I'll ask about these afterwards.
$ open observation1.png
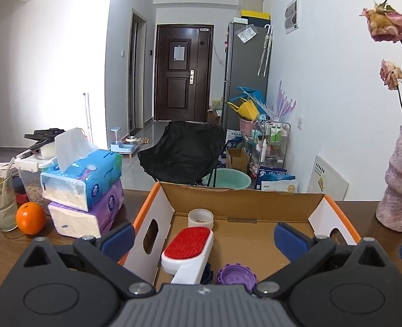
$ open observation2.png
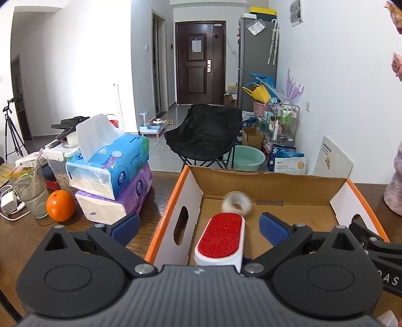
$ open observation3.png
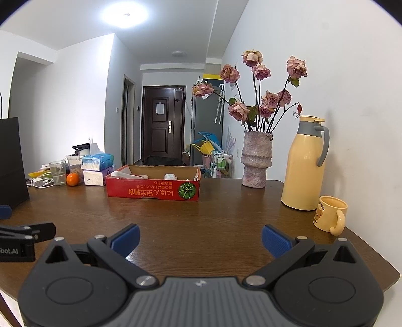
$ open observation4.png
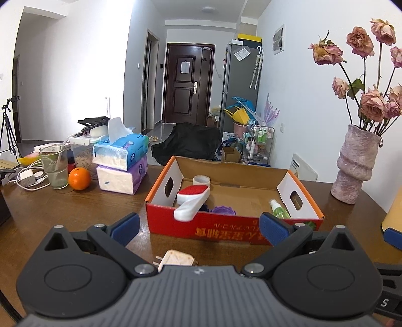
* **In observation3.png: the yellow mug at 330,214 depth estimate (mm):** 407
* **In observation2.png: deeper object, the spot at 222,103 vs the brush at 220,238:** spot at 222,103
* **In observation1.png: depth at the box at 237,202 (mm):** 396
